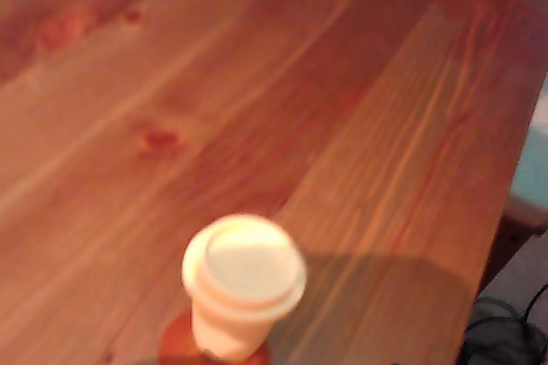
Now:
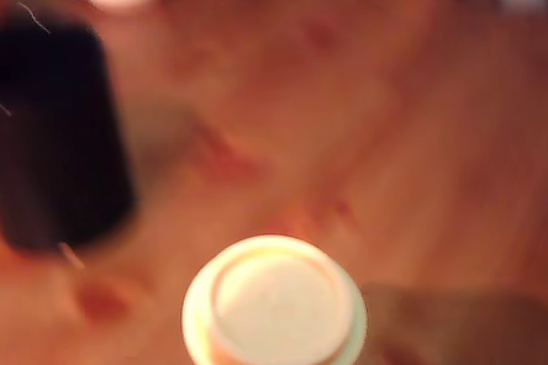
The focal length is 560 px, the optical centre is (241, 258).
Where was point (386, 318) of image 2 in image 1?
[154, 99]
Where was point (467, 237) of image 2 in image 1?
[253, 42]
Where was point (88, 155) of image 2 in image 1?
out of view
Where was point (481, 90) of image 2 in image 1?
out of view
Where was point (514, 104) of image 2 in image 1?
out of view
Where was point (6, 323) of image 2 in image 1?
out of view
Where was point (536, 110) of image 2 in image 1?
out of view
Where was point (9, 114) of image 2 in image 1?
out of view
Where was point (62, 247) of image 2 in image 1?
out of view
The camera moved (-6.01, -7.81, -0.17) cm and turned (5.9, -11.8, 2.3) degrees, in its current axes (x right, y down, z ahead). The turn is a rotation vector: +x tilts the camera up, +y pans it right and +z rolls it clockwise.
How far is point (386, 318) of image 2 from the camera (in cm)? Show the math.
Same point in image 1: (154, 99)
Lens distortion: small
With the camera's turn undone = (154, 99) rotated by (-5.9, 11.8, -2.3) degrees = (266, 163)
Disparity in y = 163 - 318 = -155 px
Pixels from centre = 163 - 258 = -95 px
Depth = (focal length * move down - pixels from centre * move ahead) / disparity = (560 * (-7.81) - (-95) * (-0.17)) / (-155) = (-4373.6 - 16.15) / (-155) = -4389.75 / (-155) = 28.3 cm
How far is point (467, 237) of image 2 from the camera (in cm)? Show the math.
Same point in image 1: (253, 42)
Lens distortion: small
With the camera's turn undone = (253, 42) rotated by (-5.9, 11.8, -2.3) degrees = (361, 99)
Disparity in y = 99 - 237 = -138 px
Pixels from centre = 99 - 258 = -159 px
Depth = (focal length * move down - pixels from centre * move ahead) / disparity = (560 * (-7.81) - (-159) * (-0.17)) / (-138) = (-4373.6 - 27.03) / (-138) = -4400.63 / (-138) = 31.9 cm
